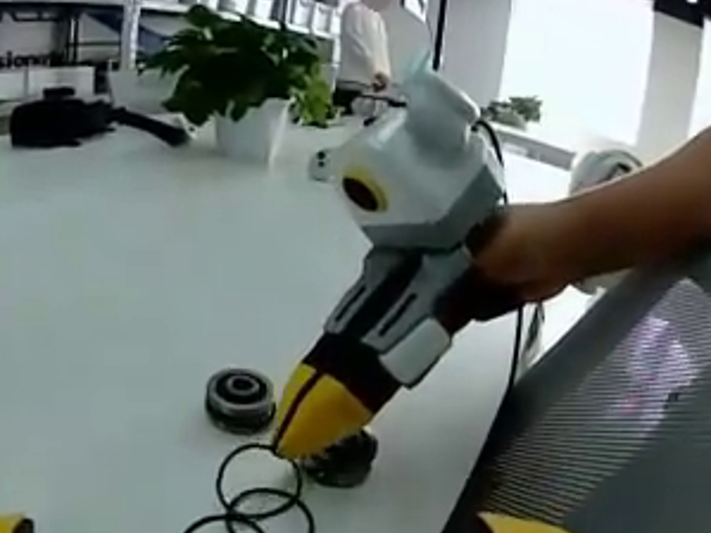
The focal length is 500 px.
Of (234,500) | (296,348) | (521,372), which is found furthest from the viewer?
(521,372)

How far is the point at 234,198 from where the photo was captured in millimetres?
707

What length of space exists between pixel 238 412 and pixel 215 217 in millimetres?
394

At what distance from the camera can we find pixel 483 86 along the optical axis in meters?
5.35

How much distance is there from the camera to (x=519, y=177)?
4.512ft

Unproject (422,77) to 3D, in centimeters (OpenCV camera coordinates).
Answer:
(3.4, -9.0, 22.8)

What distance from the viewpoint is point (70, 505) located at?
0.644 ft

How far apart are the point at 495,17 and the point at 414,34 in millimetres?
988

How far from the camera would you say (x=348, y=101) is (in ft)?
6.65

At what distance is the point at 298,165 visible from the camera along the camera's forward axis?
3.202ft

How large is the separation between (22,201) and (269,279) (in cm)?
39.4

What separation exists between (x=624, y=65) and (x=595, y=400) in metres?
5.78

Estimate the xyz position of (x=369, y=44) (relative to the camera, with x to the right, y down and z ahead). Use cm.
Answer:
(14.2, -151.4, 320.2)

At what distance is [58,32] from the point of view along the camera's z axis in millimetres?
2385

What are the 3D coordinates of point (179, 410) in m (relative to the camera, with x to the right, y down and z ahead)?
(-0.105, 0.087, 0.281)

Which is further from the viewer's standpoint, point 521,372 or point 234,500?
point 521,372

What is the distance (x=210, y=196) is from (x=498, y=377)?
48.6cm

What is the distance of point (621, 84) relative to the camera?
4.78 m

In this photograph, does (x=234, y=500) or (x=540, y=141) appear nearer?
(x=234, y=500)

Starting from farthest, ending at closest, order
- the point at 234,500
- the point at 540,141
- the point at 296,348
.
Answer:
the point at 540,141 → the point at 296,348 → the point at 234,500

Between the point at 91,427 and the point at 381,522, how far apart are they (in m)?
0.17

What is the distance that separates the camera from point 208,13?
34.53 inches

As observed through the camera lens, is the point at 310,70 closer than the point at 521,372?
No
